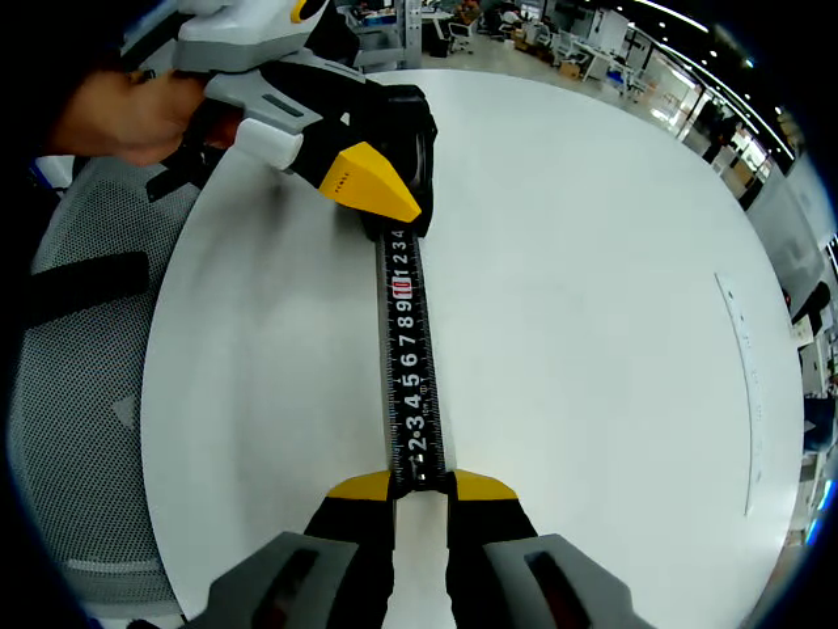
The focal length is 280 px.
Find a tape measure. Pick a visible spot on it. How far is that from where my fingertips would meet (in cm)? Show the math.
Where the fingertips would meet: at (431, 459), depth ≈ 12.5 cm
Tape measure: at (414, 435), depth ≈ 11.1 cm
Ahead = object depth - fingertip depth = 11.1 - 12.5 = -1.4 cm
Right of the fingertips ≈ -0.8 cm
Down from the fingertips ≈ -1.9 cm
Distance = √(ahead² + right² + down²) = √((-1.4)² + (-0.8)² + (-1.9)²) = 2.5 cm
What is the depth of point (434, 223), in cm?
18.3
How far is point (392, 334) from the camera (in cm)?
12.6
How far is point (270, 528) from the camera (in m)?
0.118
